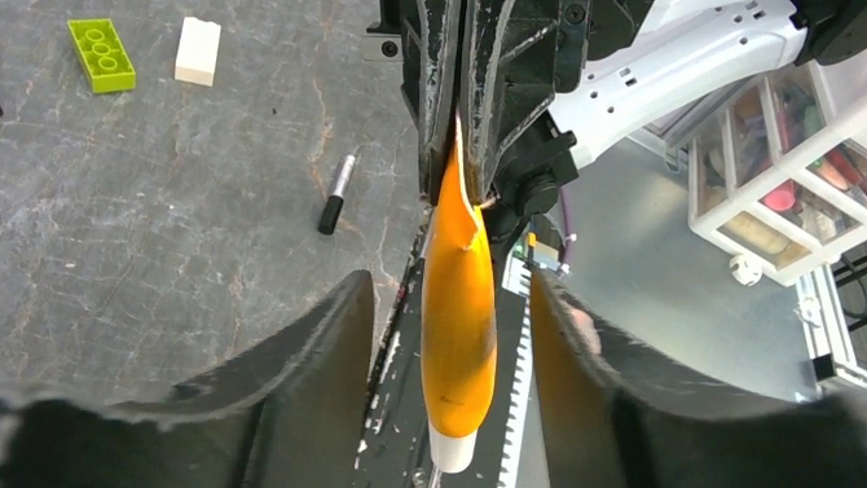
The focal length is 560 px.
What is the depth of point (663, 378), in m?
0.078
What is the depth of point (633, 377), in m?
0.079
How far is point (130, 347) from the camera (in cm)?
37.1
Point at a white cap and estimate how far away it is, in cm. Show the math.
Pixel: (453, 449)
Edge pixels: (430, 446), (473, 455)
Apparent span = √((473 − 430)² + (455 − 446)²) = 44 px
True span ≈ 1.4 cm
Distance from the camera = focal length × true span / apparent span = 560 × 1.4 / 44 = 17.8 cm
